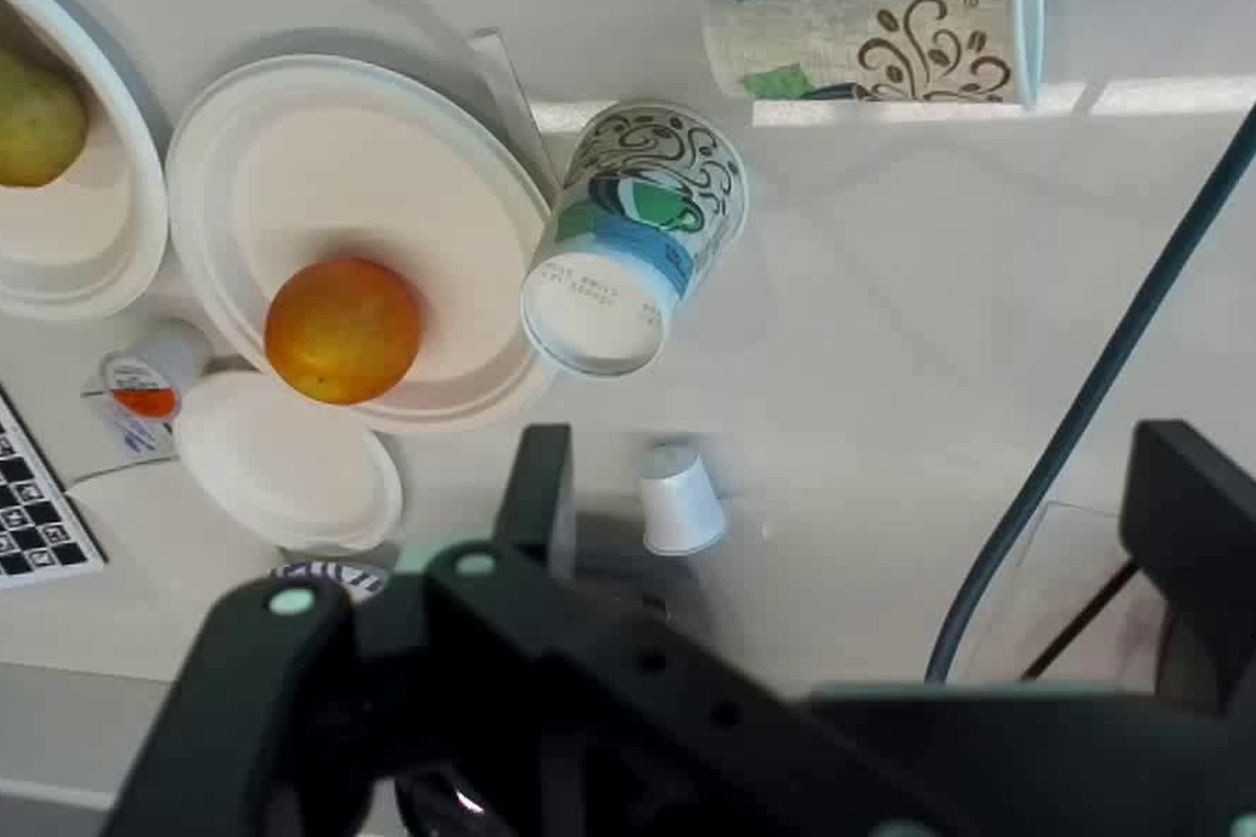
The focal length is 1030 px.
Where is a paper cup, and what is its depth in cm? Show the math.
Pixel: (650, 208)
Opposite edges: (554, 211), (709, 272)
Apparent size = sqrt((709 - 554)^2 + (272 - 211)^2) = 167 px
Actual size: about 6.8 cm
Depth = focal length * actual size / apparent size = 1030 * 6.8 / 167 = 41.9 cm
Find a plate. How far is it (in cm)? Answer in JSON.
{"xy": [44, 251], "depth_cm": 60.7}
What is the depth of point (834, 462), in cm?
57.6
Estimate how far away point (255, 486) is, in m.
0.670
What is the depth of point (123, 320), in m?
0.625
